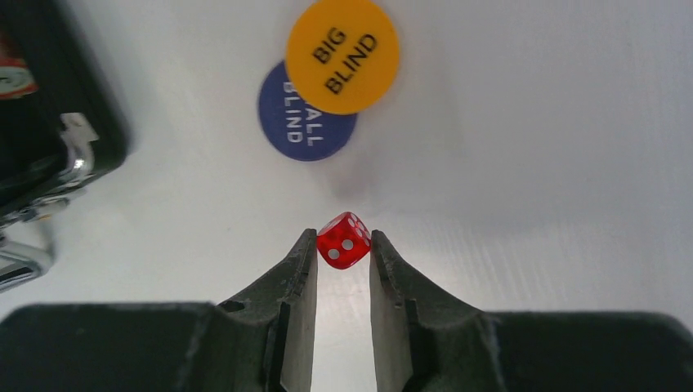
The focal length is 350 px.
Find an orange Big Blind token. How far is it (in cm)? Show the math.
Pixel: (342, 48)
Opposite edges: (286, 57), (399, 57)
Size in pixels = 399 - 286 = 113 px
Actual size ≈ 4.8 cm
Distance = focal length · actual size / size in pixels = 350 · 4.8 / 113 = 14.9 cm
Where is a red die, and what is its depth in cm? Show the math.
Pixel: (345, 234)
Opposite edges: (329, 223), (359, 260)
Size in pixels = √((359 - 329)² + (260 - 223)²) = 48 px
Actual size ≈ 1.9 cm
Distance = focal length · actual size / size in pixels = 350 · 1.9 / 48 = 13.9 cm
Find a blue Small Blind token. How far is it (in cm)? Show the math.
Pixel: (309, 134)
Opposite edges: (261, 92), (340, 149)
Size in pixels = √((340 - 261)² + (149 - 92)²) = 97 px
Actual size ≈ 4.6 cm
Distance = focal length · actual size / size in pixels = 350 · 4.6 / 97 = 16.6 cm
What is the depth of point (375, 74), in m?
0.147
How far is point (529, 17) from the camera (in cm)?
13.5
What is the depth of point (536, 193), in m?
0.150
